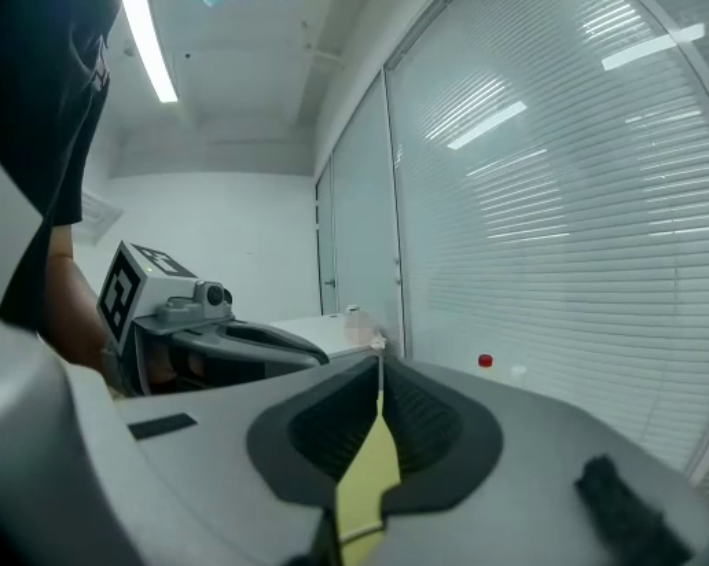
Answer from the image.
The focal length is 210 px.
Measured in 3D, the distance from the spot at pixel column 213, row 201 to the spot at pixel column 428, row 129 is 9.1 feet.
Measured in 3D, the distance from the spot at pixel column 539, row 269 to the spot at pixel column 345, row 261 is 4.7 feet.
Measured in 3D, the distance from the spot at pixel column 364, row 232 to the spot at pixel column 335, row 172 is 3.1 feet.
Of the spot at pixel column 539, row 269 and the spot at pixel column 428, row 129, the one in front from the camera's view is the spot at pixel column 539, row 269.
Of the pair the spot at pixel column 213, row 201 and the spot at pixel column 491, row 268, the one farther out is the spot at pixel column 213, row 201.
The z-distance from the camera to the spot at pixel column 364, row 232 is 4.3 feet.
The scene depth at the spot at pixel column 345, row 261 is 5.7 feet.
